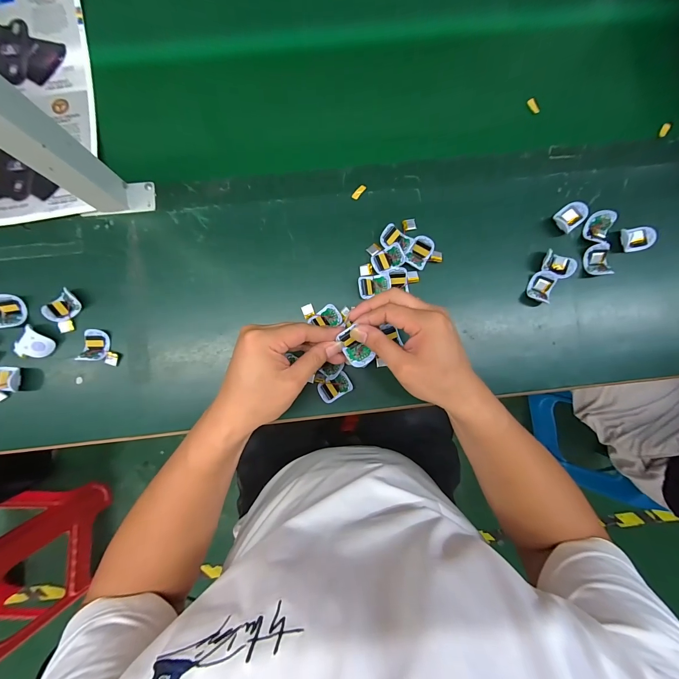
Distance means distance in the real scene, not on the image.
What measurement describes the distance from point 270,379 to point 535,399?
1043mm

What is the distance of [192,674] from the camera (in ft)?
0.589

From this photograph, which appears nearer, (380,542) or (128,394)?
(380,542)

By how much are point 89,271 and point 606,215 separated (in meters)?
0.697

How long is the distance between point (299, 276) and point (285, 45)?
447mm

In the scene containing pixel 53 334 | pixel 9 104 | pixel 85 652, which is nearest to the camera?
pixel 85 652

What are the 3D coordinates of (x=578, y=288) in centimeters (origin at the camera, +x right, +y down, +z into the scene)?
(32.7, -7.0, 42.8)

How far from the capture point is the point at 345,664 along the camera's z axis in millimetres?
173

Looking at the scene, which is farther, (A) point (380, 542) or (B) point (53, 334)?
(B) point (53, 334)

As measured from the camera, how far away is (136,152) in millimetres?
471

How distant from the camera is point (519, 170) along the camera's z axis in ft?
1.410

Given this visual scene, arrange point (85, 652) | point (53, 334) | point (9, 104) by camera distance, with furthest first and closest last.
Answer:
point (53, 334), point (9, 104), point (85, 652)

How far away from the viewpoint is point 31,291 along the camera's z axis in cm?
41.3

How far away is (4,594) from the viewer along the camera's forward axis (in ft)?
3.436

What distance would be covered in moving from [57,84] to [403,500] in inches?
28.33

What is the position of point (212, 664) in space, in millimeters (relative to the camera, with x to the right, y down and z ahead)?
(-74, 189, 181)

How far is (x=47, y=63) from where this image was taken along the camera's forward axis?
43.8 cm

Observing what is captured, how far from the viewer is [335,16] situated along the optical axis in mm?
543

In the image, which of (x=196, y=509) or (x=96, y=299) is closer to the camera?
(x=196, y=509)

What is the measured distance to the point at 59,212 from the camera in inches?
16.20

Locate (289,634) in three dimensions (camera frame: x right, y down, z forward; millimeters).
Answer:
(-31, 179, 190)

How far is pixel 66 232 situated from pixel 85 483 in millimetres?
1178

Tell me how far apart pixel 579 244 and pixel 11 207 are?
0.769 metres
